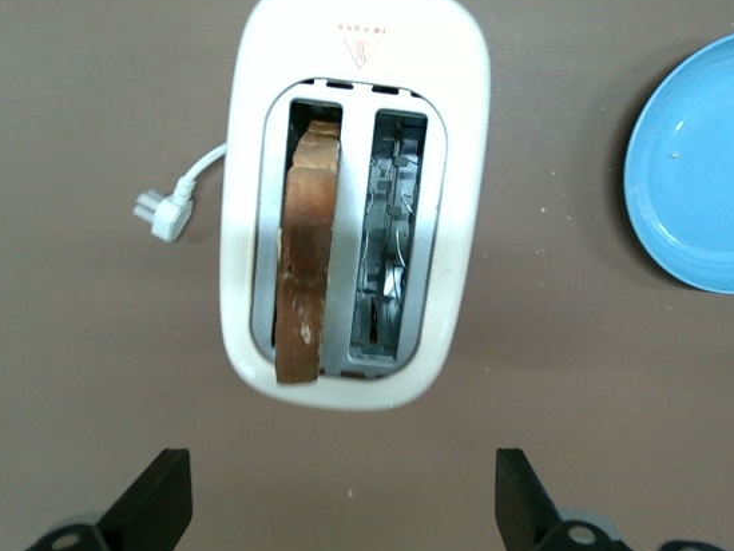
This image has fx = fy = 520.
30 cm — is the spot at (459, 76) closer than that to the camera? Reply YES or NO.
YES
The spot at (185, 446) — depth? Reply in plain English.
About 47.0 cm.
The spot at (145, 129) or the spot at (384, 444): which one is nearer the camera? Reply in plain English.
The spot at (145, 129) is closer.
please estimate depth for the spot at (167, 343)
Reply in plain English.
It's about 44.6 cm away.
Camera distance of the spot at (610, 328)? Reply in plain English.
43.7 cm from the camera.
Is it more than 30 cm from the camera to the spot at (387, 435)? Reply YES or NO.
YES
